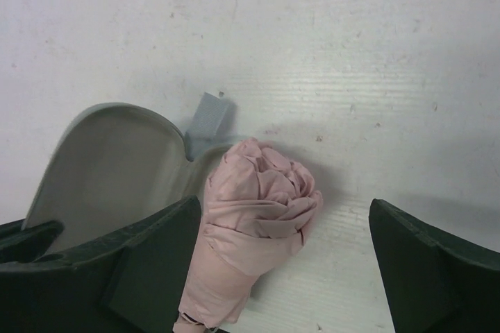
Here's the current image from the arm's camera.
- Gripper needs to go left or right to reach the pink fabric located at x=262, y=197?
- Compared with the jaws, the pink fabric located at x=262, y=197 is off to the left.
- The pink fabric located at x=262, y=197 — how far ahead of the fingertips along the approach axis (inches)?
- The pink fabric located at x=262, y=197 lies ahead of the gripper tips, along the gripper axis, by 0.8 inches.
